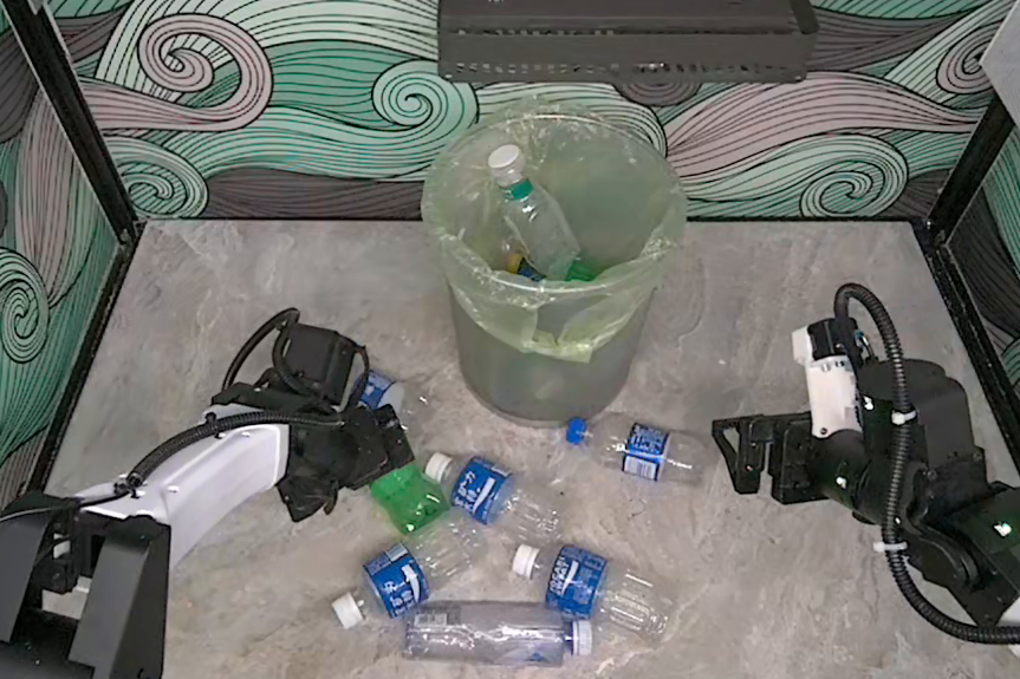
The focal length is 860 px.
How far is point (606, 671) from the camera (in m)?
0.84
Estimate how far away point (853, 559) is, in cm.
91.3
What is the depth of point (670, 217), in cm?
85.2
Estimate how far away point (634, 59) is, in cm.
91.2
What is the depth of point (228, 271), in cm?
118.7
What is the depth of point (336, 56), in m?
1.07
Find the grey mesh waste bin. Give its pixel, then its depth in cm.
(514, 376), 96.5 cm
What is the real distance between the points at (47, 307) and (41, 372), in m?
0.08
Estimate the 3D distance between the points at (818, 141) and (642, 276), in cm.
50.9
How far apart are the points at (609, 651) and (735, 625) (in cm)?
13.3
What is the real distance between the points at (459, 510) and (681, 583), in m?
0.24
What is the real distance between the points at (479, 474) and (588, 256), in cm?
30.1
